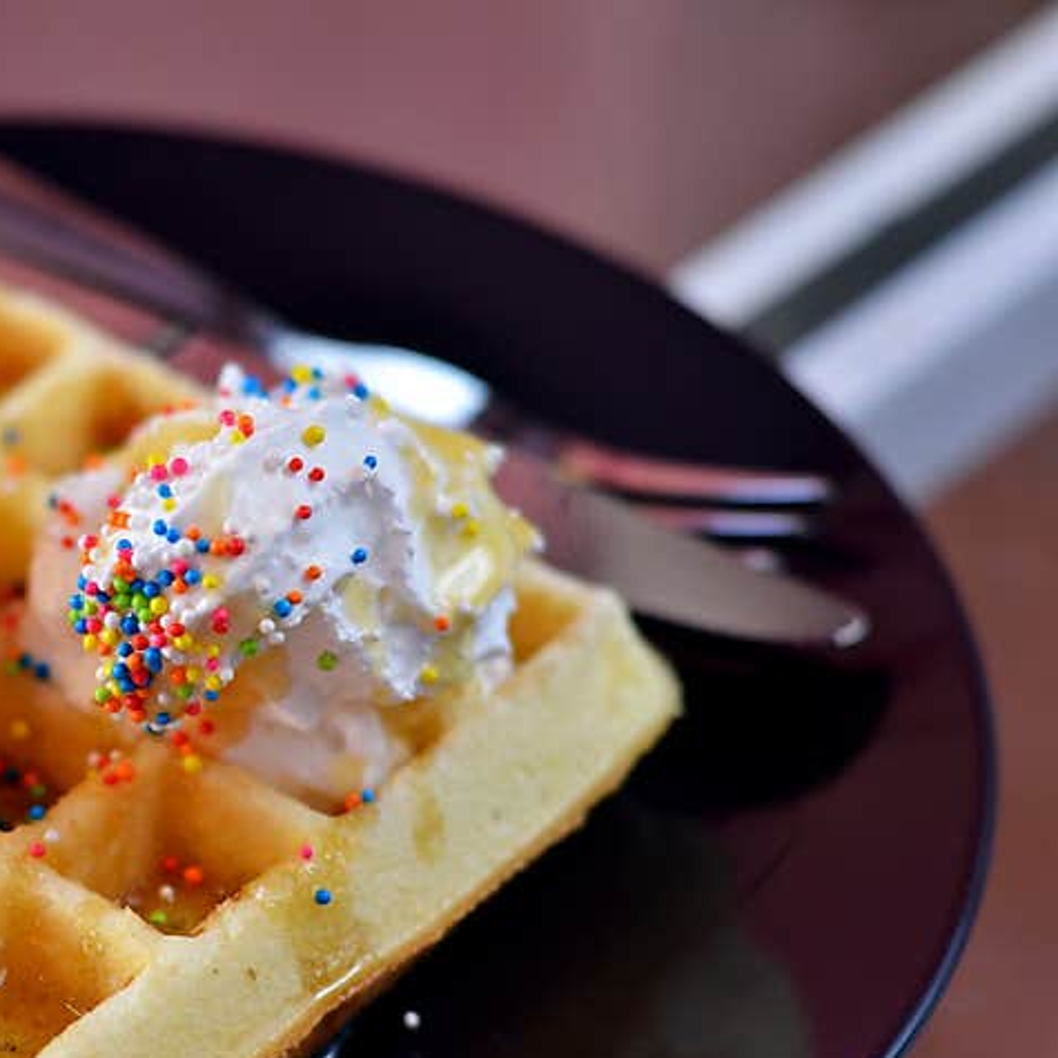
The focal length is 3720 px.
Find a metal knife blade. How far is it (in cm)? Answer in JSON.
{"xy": [669, 566], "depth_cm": 45.2}
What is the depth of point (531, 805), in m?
0.412
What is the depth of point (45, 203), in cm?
50.4
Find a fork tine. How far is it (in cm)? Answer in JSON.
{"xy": [687, 479], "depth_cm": 46.6}
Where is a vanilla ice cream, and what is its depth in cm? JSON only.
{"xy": [281, 578], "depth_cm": 39.0}
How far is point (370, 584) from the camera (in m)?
0.396
